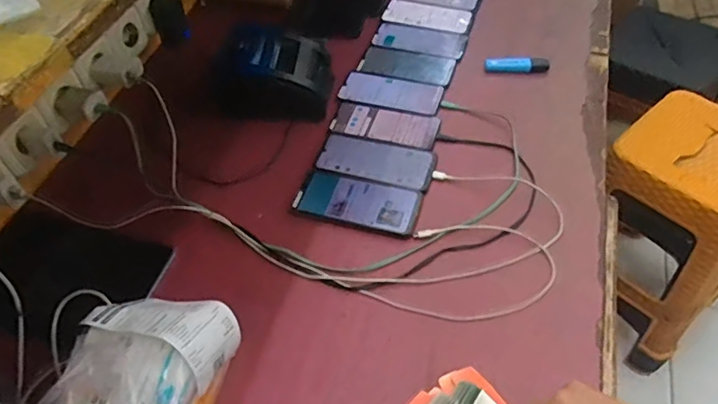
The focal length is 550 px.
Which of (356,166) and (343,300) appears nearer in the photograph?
(343,300)

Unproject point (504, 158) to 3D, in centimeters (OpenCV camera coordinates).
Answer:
(21.4, -6.4, 80.2)

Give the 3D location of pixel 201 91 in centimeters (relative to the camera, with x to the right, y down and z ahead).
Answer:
(-26.1, -18.4, 90.5)

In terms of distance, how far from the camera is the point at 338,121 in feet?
2.85

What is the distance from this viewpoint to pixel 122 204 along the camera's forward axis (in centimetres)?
73.3

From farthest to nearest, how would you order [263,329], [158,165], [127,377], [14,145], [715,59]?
[715,59] > [158,165] > [14,145] > [263,329] > [127,377]

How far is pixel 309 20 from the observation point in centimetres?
105.5

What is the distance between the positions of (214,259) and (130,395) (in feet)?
0.75

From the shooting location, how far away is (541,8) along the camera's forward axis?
41.99 inches

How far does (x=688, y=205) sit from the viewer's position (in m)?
1.06

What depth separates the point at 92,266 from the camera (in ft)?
2.82

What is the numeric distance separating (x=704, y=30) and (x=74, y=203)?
162.6 centimetres

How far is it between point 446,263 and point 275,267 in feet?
0.72

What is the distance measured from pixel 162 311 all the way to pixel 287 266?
18.4 centimetres

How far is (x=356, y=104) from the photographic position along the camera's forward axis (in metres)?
0.89

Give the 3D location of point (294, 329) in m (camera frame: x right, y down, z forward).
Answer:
(-0.076, 0.149, 0.636)

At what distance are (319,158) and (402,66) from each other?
0.821 ft

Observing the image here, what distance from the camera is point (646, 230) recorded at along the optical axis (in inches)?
45.48

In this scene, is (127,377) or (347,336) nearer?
(127,377)

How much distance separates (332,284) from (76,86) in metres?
0.48

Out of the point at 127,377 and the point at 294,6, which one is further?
the point at 294,6

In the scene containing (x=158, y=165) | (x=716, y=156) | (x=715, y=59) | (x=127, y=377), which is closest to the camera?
(x=127, y=377)

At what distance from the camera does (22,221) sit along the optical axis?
80.3cm
